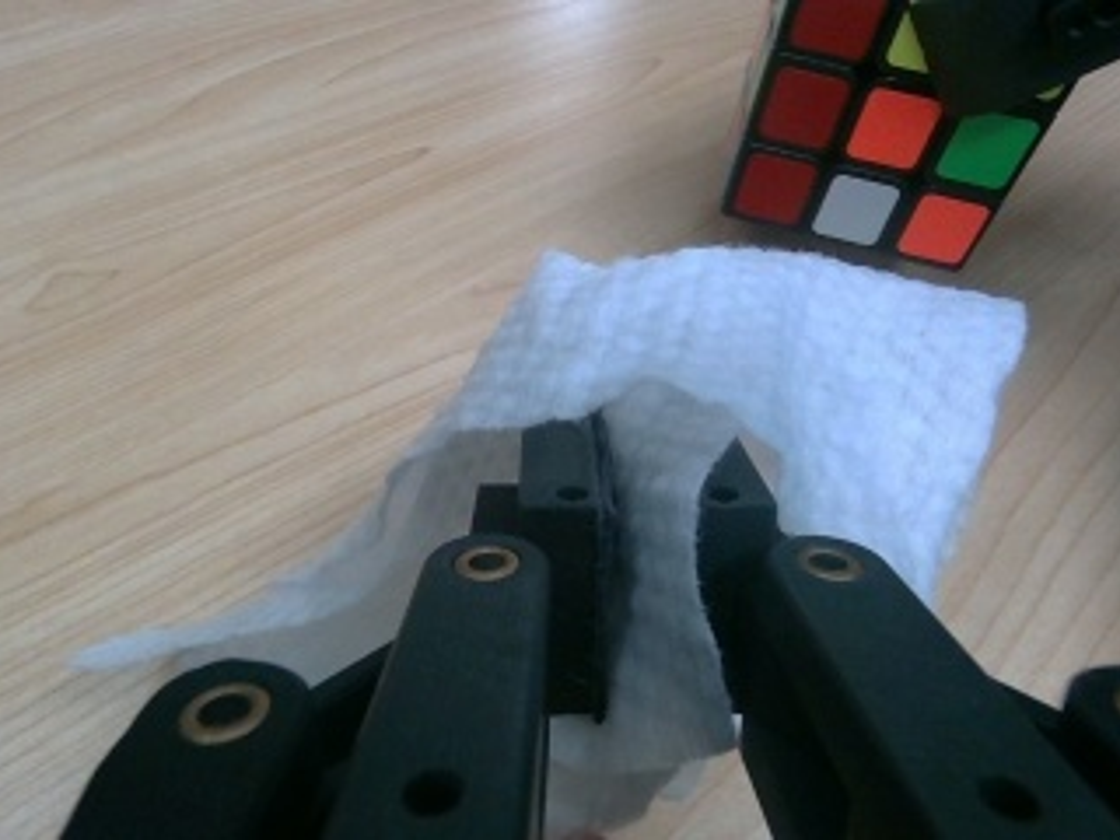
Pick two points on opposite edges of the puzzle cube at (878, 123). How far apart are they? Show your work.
Physical size: about 5.7 cm
Endpoints: (748, 92), (1027, 159)
Apparent size = sqrt((1027 - 748)^2 + (159 - 92)^2) = 287 px
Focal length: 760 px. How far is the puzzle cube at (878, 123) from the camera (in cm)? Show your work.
Distance = focal length * physical size / apparent size = 760 * 5.7 / 287 = 15.1 cm
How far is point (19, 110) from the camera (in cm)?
22.1
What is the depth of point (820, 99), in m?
0.151
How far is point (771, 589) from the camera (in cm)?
6.9
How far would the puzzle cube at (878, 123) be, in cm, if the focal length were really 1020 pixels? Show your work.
Distance = focal length * physical size / apparent size = 1020 * 5.7 / 287 = 20.3 cm
